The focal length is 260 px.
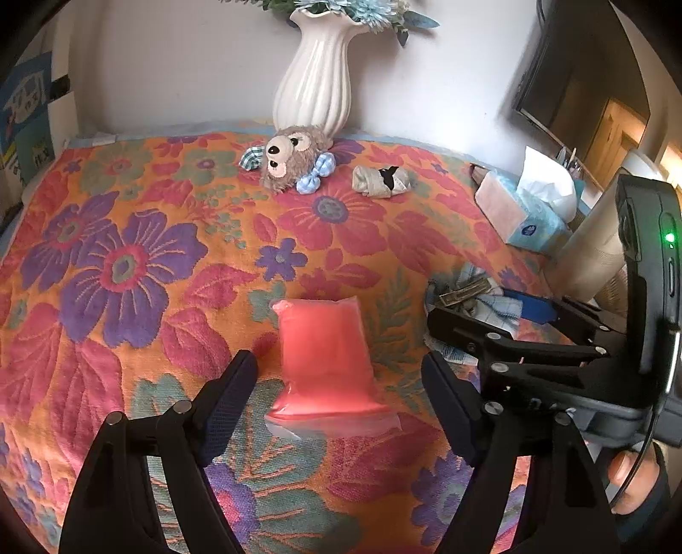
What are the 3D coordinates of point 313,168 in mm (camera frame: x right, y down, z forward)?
(-20, -95, 200)

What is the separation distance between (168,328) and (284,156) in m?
0.143

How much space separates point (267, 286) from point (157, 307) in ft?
0.219

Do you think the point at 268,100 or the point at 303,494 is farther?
the point at 268,100

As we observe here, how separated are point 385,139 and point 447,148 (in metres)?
0.203

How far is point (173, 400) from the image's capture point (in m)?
0.096

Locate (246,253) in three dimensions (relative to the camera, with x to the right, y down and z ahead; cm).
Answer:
(-5.9, -2.0, 16.1)

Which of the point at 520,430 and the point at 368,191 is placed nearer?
the point at 520,430

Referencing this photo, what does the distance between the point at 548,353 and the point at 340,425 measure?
9.5 centimetres

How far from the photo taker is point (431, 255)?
204 mm

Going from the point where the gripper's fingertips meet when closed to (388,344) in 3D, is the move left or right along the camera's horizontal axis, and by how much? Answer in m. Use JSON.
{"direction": "right", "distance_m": 0.028}

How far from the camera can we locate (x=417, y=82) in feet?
1.100

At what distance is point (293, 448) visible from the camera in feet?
0.323

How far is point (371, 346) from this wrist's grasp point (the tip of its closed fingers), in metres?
0.021

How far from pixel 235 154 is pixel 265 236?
136 mm

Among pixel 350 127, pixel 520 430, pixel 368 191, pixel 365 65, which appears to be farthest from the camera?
pixel 350 127

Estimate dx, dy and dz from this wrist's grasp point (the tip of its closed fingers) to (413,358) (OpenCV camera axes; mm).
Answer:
(43, 7, 10)

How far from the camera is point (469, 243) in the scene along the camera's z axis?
0.234 meters

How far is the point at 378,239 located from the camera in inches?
7.82

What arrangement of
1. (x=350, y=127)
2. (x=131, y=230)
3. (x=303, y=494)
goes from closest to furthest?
(x=303, y=494) → (x=131, y=230) → (x=350, y=127)

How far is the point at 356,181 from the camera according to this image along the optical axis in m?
0.226

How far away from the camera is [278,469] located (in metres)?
0.091

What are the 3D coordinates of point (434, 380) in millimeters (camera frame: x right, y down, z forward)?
(40, 40, 99)

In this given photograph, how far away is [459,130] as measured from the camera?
0.430 metres

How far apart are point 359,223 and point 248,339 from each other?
12.7 centimetres

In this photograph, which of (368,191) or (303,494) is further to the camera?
(368,191)

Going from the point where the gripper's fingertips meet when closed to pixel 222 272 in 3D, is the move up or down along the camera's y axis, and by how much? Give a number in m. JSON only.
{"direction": "up", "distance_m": 0.042}
